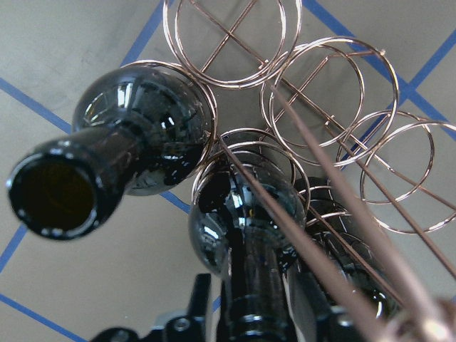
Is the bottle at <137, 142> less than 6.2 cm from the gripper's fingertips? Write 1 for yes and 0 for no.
0
